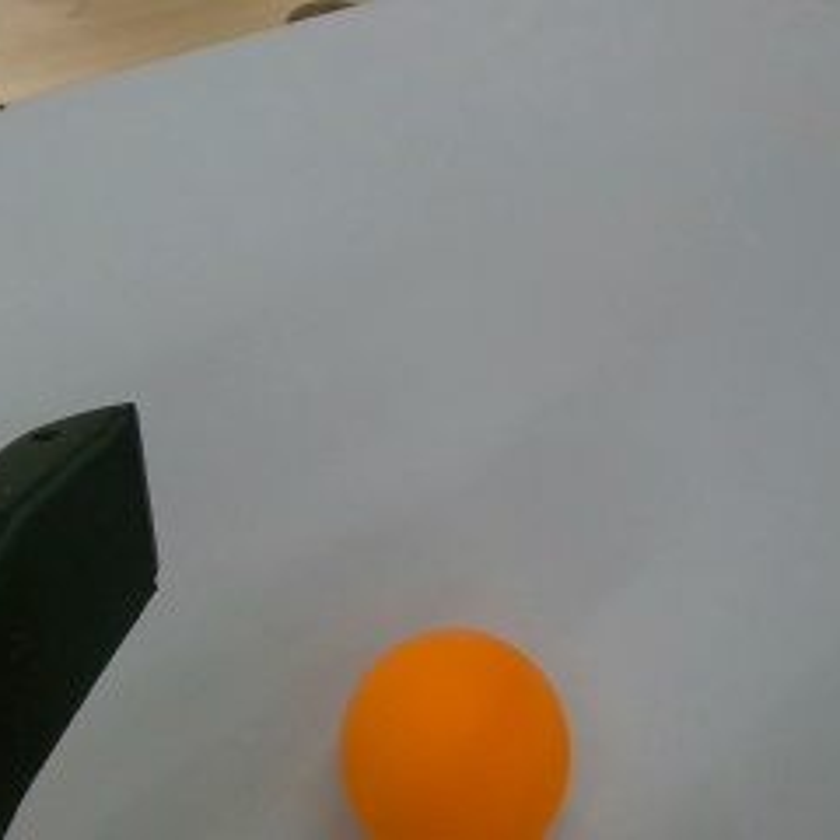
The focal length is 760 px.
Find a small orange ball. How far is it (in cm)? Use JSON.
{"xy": [456, 733], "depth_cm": 11.9}
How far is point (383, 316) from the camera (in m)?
0.215
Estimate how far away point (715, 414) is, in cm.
21.2
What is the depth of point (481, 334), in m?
0.217
